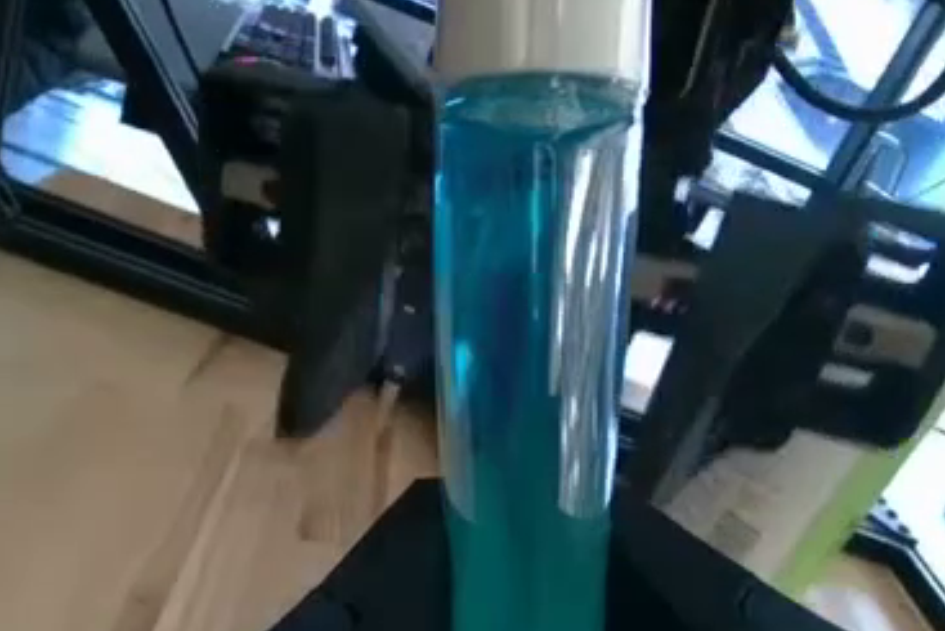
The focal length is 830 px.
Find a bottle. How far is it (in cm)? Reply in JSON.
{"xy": [542, 52], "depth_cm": 8.0}
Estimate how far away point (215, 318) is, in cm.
56.2
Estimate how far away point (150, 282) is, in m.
0.554
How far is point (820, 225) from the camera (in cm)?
16.1
